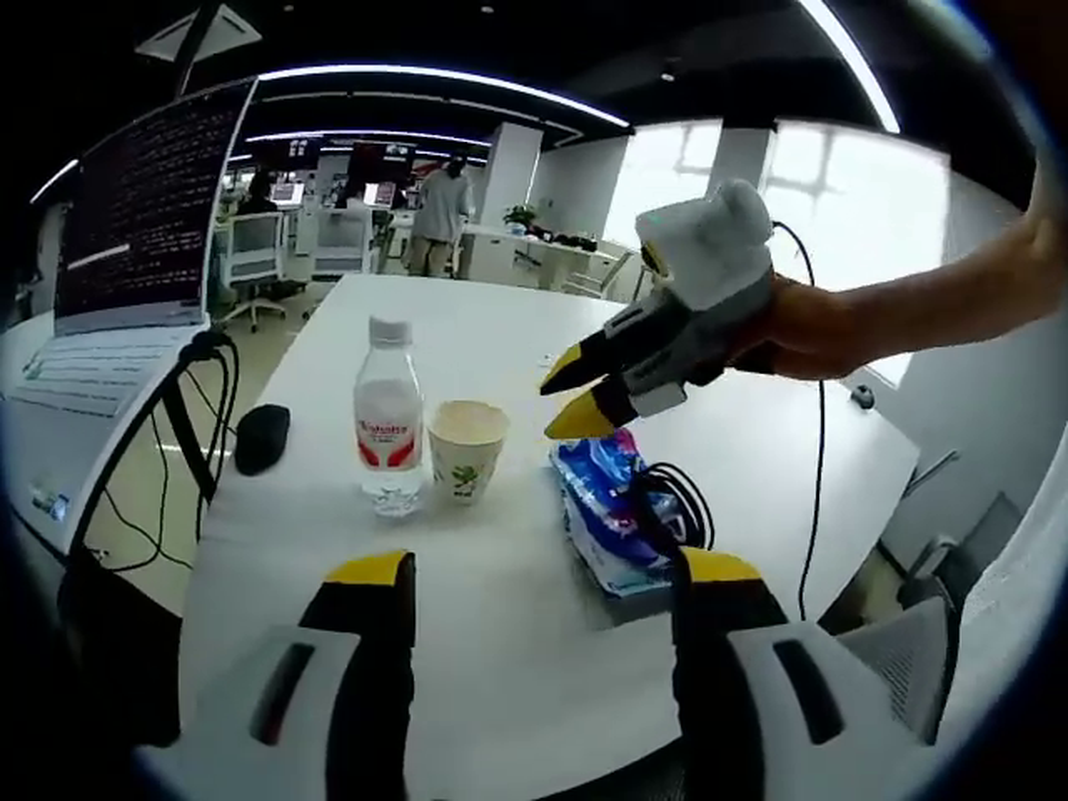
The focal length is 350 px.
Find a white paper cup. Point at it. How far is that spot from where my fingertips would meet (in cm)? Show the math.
Where the fingertips would meet: pixel (538, 535), depth ≈ 12.4 cm
White paper cup: pixel (469, 429), depth ≈ 31.2 cm
Ahead = object depth − fingertip depth = 31.2 − 12.4 = 18.8 cm
Right of the fingertips ≈ -6.5 cm
Down from the fingertips ≈ -2.4 cm
Distance = √(ahead² + right² + down²) = √(18.8² + (-6.5)² + (-2.4)²) = 20.0 cm
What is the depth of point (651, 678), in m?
0.20
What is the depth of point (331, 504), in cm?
27.1
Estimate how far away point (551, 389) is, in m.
0.28
